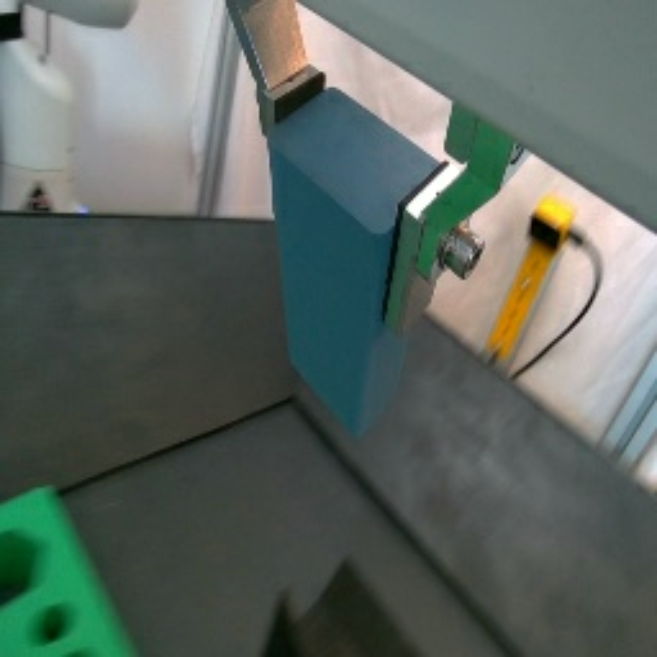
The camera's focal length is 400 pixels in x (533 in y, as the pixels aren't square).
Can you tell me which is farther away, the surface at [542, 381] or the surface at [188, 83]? The surface at [188, 83]
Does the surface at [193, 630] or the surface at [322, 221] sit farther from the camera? The surface at [193, 630]
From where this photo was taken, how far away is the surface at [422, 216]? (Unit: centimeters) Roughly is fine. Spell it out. Eleven centimetres
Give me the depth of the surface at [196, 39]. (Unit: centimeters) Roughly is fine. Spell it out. Ninety-five centimetres
